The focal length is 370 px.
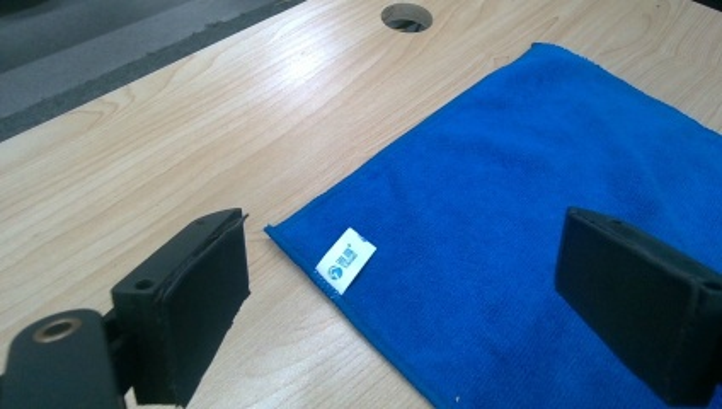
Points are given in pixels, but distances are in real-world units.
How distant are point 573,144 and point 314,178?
0.189 meters

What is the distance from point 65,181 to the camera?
9.32 inches

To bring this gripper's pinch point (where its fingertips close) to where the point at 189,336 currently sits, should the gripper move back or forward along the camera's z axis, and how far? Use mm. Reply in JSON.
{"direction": "back", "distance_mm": 46}

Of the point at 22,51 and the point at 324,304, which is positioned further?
the point at 22,51

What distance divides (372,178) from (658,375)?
190 millimetres

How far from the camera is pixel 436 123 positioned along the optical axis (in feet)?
0.899

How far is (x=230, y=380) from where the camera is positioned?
0.179 metres

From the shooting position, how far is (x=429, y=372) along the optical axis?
0.599ft

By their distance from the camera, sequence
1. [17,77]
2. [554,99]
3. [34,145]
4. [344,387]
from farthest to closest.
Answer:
[17,77], [554,99], [34,145], [344,387]

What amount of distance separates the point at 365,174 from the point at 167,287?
0.191 metres

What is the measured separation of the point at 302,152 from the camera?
0.257m

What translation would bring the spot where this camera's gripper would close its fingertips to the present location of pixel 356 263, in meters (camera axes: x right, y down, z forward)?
(-0.012, 0.026, 0.096)

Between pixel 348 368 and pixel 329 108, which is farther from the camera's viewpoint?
pixel 329 108

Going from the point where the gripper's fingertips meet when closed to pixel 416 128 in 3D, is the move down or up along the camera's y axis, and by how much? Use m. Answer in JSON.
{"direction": "up", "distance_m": 0.063}

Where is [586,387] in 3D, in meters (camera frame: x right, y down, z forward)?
(0.111, 0.090, 0.180)

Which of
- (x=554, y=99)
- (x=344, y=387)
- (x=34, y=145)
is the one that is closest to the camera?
(x=344, y=387)

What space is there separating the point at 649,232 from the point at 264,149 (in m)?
0.256

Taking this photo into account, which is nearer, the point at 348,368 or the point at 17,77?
the point at 348,368

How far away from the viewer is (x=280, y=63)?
30.6 centimetres

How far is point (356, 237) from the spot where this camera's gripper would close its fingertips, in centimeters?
10.7

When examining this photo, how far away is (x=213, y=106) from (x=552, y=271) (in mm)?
257

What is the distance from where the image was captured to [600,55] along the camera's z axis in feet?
1.082

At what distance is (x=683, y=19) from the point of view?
36.5 cm

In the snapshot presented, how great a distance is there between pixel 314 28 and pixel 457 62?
0.132 m

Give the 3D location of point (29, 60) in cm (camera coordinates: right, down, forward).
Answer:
(-104.0, -45.2, 115.2)

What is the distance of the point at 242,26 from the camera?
50.59 inches

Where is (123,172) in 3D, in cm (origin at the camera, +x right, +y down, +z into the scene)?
(-15.7, -2.1, 24.2)
